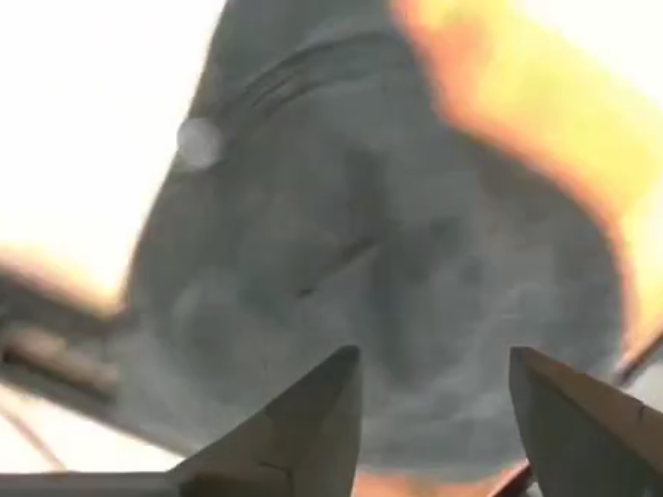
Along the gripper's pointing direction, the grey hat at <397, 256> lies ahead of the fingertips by 5.4 inches.
